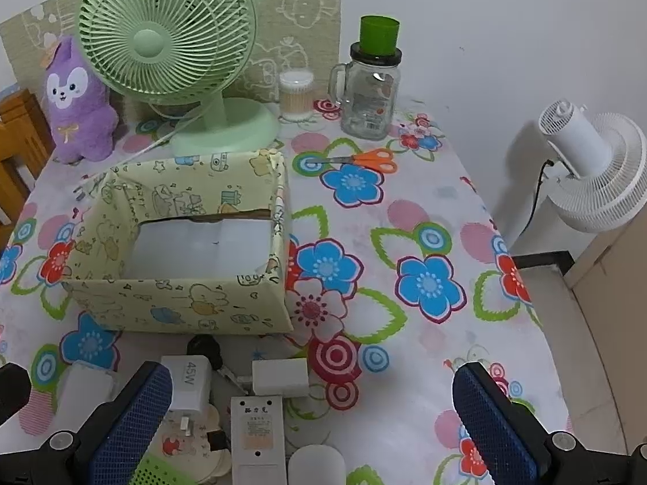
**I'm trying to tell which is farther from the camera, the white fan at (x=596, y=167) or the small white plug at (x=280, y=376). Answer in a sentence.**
Measured from the camera, the farther of the white fan at (x=596, y=167) and the small white plug at (x=280, y=376) is the white fan.

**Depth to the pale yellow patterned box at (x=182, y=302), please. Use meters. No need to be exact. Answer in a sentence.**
The camera is separated from the pale yellow patterned box at (x=182, y=302) by 0.27 meters.

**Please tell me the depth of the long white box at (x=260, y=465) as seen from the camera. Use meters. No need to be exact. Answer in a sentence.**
The camera sees the long white box at (x=260, y=465) at a depth of 0.25 meters.

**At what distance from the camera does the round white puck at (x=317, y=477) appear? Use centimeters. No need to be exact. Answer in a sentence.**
The round white puck at (x=317, y=477) lies at roughly 25 centimeters from the camera.

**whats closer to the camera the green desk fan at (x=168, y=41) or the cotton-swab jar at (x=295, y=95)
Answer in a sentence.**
From the camera's viewpoint, the closer of the green desk fan at (x=168, y=41) and the cotton-swab jar at (x=295, y=95) is the green desk fan.

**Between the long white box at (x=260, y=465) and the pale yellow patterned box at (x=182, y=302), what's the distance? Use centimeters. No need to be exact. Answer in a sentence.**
The real-world distance between the long white box at (x=260, y=465) and the pale yellow patterned box at (x=182, y=302) is approximately 15 centimeters.

